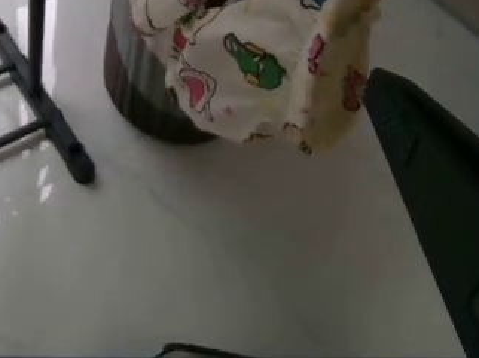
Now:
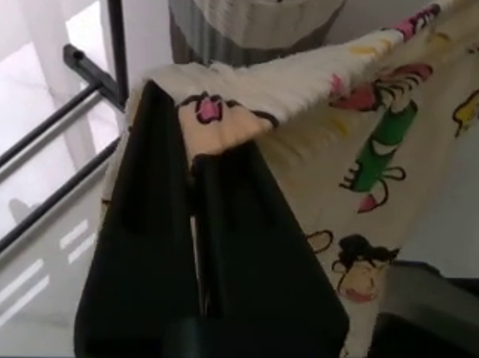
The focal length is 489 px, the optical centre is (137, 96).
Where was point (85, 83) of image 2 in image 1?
out of view
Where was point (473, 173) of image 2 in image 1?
[383, 270]
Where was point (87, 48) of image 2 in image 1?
[14, 24]
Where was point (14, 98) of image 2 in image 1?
out of view
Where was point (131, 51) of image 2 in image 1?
[62, 41]
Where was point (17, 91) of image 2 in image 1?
out of view
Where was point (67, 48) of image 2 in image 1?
out of view
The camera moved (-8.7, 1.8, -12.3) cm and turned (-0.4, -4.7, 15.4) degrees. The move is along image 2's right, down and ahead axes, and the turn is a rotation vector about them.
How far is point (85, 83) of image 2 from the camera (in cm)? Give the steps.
Match in image 1: out of view, so can't triangulate
Estimated depth ≈ 111.0 cm
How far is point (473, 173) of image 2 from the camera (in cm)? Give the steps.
Match in image 1: (383, 270)
Lens distortion: small
Corrected for the turn = (383, 270) rotated by (0.4, 4.7, -15.4) degrees = (474, 194)
Parallax in y = 194 - 173 = 21 px
Pixels from centre = 194 - 96 = 98 px
Depth = (focal length × move down - pixels from centre × move ahead) / parallax = (489 × 1.8 - 98 × (-12.3)) / 21 = (880.2 - (-1205.4)) / 21 = 2085.6 / 21 = 99.3 cm
